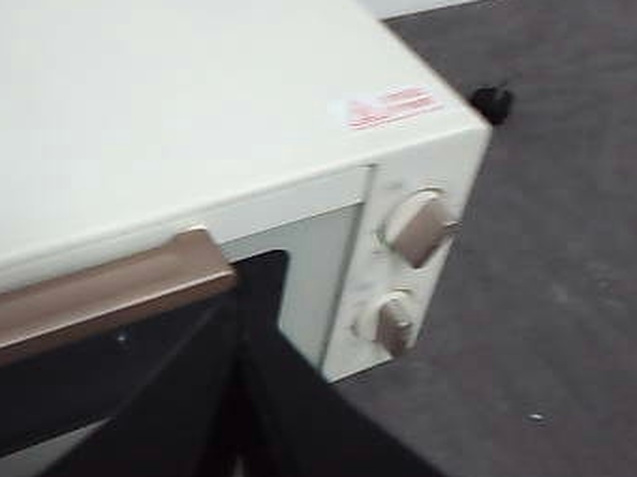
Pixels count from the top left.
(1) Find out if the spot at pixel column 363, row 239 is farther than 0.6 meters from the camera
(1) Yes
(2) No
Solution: 2
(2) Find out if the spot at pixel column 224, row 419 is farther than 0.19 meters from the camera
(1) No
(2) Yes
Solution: 1
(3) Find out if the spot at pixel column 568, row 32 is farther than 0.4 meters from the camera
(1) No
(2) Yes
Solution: 2
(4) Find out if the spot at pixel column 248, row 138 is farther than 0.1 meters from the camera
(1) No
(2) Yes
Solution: 2
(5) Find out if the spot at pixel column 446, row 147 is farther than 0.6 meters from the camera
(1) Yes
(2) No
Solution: 2
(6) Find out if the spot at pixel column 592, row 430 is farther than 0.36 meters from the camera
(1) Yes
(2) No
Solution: 1
